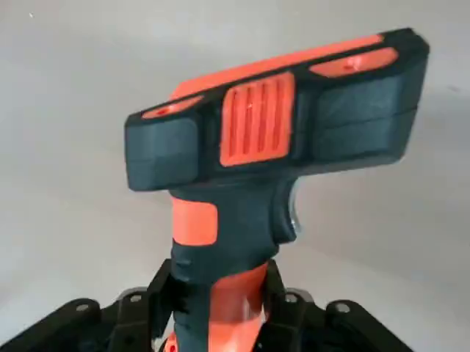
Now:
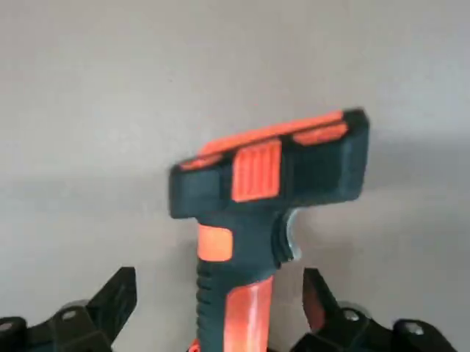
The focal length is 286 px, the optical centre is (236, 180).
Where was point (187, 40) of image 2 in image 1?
[187, 46]
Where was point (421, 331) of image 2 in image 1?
on the gripper
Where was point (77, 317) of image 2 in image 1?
on the gripper
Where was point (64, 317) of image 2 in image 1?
on the gripper
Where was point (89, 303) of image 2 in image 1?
on the gripper
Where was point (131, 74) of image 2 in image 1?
[153, 55]
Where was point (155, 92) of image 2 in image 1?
[164, 69]
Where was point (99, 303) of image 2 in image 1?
on the gripper
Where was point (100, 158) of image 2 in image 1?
[129, 96]
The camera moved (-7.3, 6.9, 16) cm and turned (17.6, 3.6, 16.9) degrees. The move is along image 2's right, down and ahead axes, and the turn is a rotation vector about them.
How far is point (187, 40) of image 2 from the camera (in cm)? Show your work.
Match in image 1: (187, 46)
Lens distortion: small
With the camera's turn undone = (187, 46) rotated by (-17.6, -3.6, -16.9) degrees = (151, 161)
Disparity in y = 161 - 40 = 121 px
Pixels from centre = 161 - 180 = -19 px
Depth = (focal length · move down - pixels from centre · move ahead) / disparity = (286 · 6.9 - (-19) · 16) / 121 = (1973.4 - (-304)) / 121 = 2277.4 / 121 = 18.8 cm
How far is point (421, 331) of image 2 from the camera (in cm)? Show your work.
Match in image 1: it moves with the camera, so can't triangulate
Estimated depth ≈ 8.6 cm
